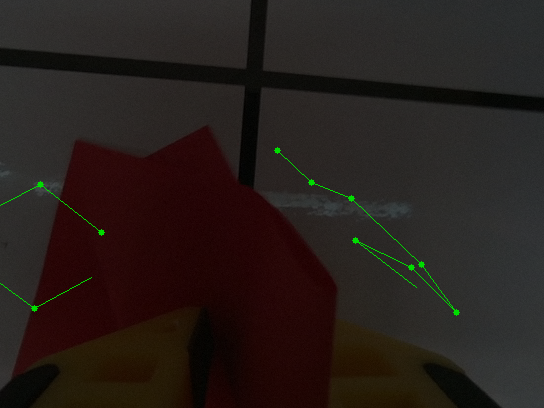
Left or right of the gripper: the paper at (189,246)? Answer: I'd say left.
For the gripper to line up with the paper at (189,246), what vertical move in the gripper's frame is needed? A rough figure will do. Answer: Roughly 0.02 m up.
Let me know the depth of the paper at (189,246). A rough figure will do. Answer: Maybe 0.09 m.
